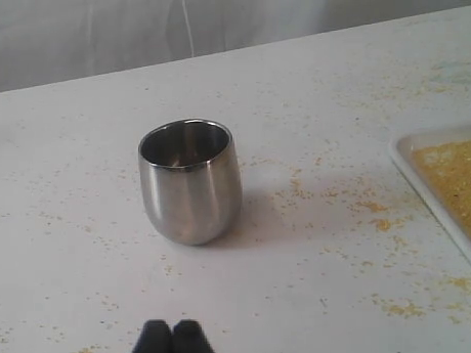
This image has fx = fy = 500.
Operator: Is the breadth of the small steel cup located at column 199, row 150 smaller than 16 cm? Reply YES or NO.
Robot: YES
